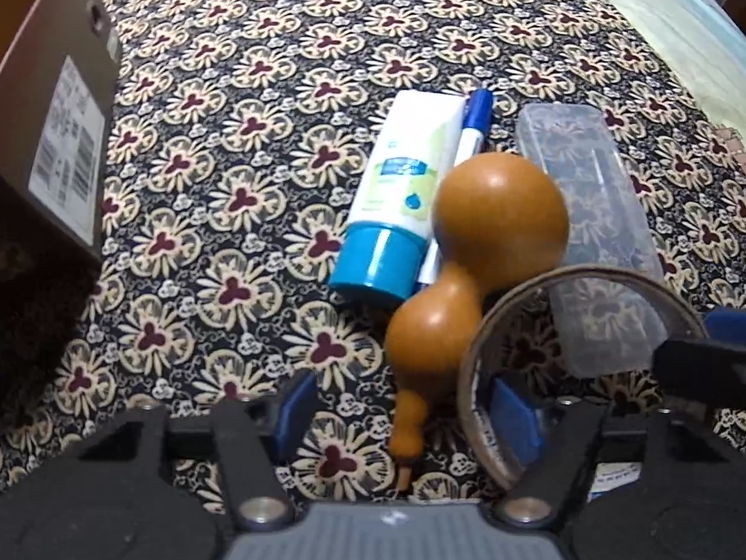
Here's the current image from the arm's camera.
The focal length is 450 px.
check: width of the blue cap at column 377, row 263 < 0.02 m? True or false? False
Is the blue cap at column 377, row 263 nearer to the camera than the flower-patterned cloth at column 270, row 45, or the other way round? blue cap
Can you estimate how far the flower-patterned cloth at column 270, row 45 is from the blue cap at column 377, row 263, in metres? 0.189
